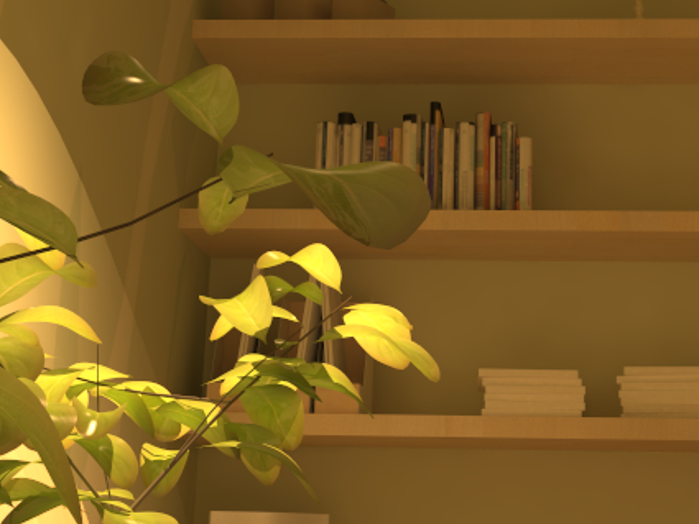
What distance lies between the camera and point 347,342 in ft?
10.1

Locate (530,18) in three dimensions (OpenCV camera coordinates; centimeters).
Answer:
(41, -55, 323)

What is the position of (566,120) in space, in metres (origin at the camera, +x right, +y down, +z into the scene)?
(0.48, -0.31, 3.18)

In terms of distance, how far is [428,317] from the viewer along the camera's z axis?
10.3ft

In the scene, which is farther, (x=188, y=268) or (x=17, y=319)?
(x=188, y=268)

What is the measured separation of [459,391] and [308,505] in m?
0.39

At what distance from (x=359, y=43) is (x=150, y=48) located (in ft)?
1.62

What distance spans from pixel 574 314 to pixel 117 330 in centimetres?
104

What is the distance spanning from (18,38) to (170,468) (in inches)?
50.0

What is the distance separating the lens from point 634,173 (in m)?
3.13

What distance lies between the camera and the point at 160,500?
283cm

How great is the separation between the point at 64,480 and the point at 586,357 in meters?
2.73

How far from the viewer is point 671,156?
123 inches

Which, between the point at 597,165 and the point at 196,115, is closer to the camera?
the point at 196,115

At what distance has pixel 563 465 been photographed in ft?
9.95

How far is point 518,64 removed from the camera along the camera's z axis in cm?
308

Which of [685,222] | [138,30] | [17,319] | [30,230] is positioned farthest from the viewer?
[685,222]

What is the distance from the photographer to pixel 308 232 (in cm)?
292

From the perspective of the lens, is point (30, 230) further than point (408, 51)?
No

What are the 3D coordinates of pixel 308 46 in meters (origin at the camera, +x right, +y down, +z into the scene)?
(-0.09, -0.45, 3.02)

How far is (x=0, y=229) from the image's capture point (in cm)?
197

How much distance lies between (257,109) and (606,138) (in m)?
0.78

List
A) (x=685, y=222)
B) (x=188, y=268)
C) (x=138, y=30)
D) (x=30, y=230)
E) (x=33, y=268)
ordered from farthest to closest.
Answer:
(x=188, y=268) → (x=685, y=222) → (x=138, y=30) → (x=33, y=268) → (x=30, y=230)
